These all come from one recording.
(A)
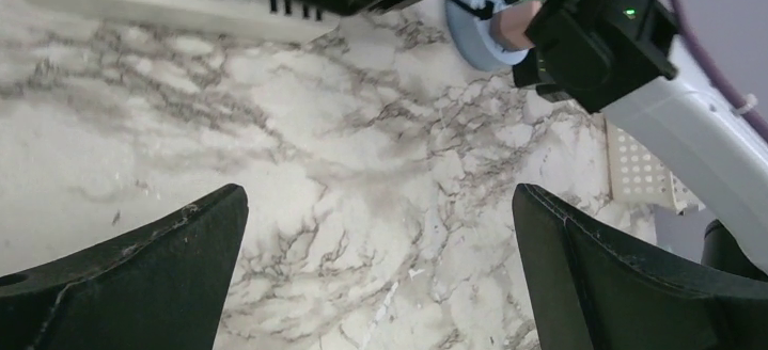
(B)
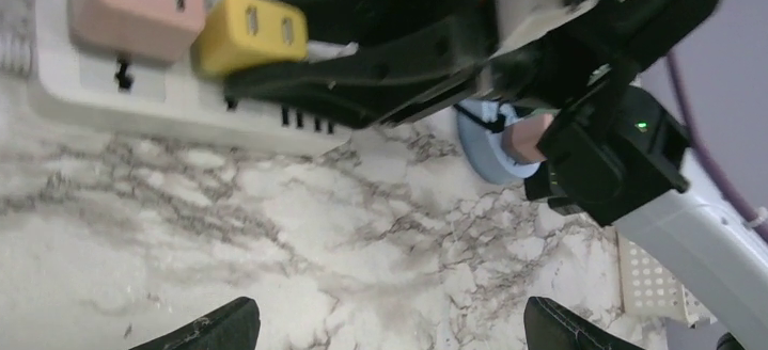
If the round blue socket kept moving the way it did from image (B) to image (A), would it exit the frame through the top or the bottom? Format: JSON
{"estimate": "the top"}
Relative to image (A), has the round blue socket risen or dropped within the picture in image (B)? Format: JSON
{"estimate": "dropped"}
